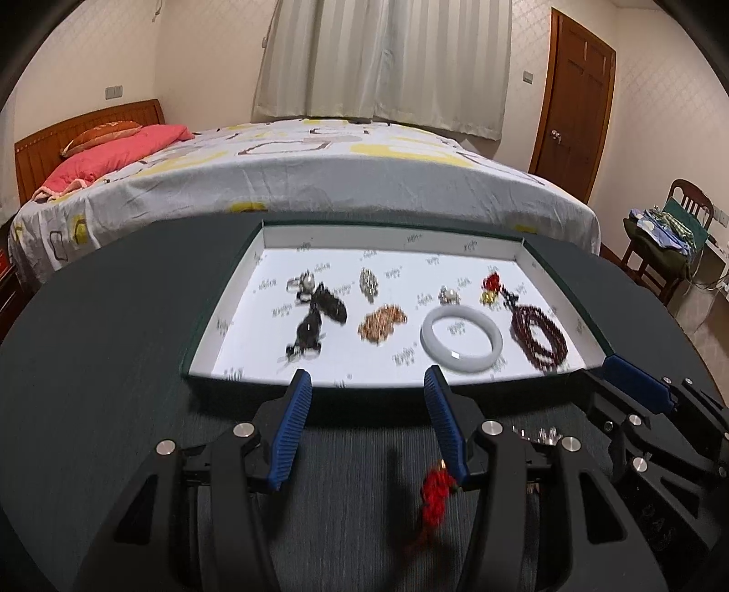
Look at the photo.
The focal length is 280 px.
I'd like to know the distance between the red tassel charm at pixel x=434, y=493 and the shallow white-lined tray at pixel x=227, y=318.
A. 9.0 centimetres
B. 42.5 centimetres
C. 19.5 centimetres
C.
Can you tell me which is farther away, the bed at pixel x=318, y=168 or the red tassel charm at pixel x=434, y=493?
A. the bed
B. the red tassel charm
A.
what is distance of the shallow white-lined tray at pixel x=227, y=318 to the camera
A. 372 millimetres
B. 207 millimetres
B.
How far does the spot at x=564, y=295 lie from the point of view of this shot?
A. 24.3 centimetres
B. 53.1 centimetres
A.
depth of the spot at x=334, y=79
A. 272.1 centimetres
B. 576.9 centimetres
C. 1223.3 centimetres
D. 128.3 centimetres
D.
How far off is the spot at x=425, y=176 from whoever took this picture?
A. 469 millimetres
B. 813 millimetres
A.
